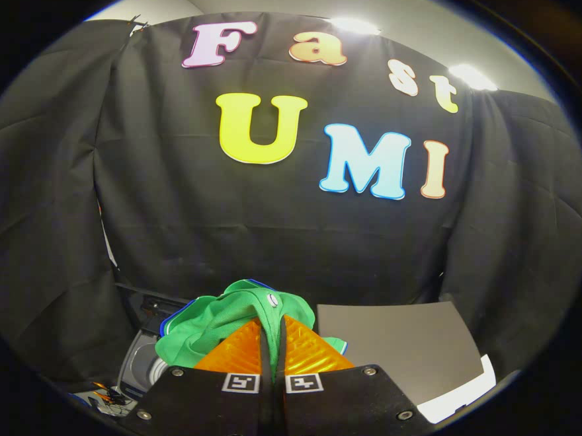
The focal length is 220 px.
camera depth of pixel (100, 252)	58.3 centimetres
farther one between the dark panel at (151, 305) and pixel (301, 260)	Pixel (301, 260)
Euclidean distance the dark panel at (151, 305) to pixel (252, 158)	62.6 centimetres
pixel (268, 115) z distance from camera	69.7 centimetres
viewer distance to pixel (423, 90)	69.8 centimetres
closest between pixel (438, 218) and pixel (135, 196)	Pixel (135, 196)
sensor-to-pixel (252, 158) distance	74.7 centimetres
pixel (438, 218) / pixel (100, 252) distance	152.3 centimetres
